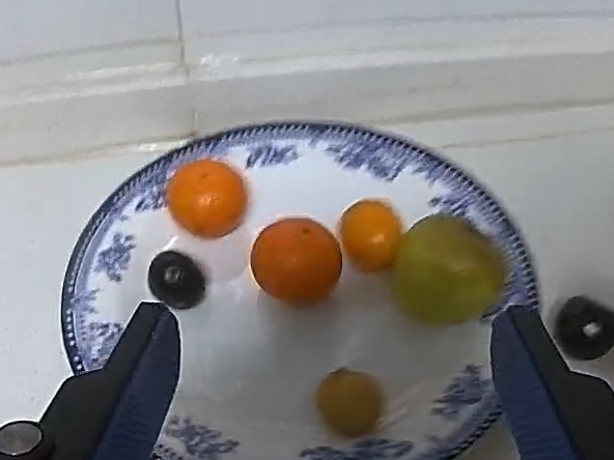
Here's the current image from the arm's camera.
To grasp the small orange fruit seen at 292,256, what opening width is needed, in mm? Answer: 40
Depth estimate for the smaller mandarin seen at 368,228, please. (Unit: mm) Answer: 293
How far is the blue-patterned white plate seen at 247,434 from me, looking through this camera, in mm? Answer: 231
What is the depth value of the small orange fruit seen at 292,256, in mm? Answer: 272
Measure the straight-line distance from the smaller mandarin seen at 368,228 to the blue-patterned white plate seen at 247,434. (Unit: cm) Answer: 11.0
